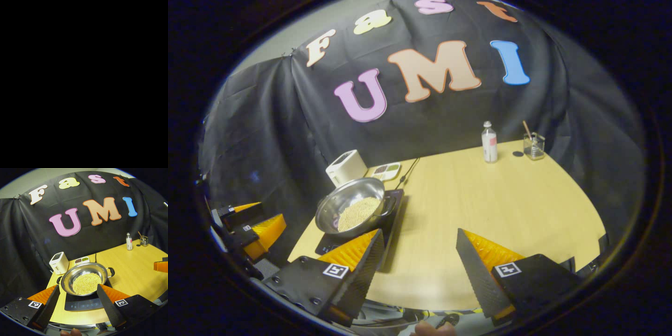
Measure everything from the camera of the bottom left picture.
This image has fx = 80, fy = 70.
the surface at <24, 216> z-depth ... 55 cm
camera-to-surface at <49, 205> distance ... 53 cm
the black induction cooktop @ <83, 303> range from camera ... 28 cm
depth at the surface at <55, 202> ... 51 cm
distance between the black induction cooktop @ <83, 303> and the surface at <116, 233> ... 74 cm
